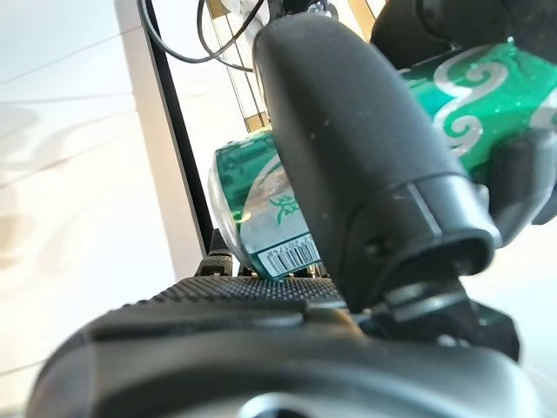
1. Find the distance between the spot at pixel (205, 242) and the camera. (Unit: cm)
32.4
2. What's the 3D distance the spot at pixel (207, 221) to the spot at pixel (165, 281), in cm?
8.5
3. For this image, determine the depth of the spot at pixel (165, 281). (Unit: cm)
31.7
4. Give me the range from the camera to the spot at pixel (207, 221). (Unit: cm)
32.9
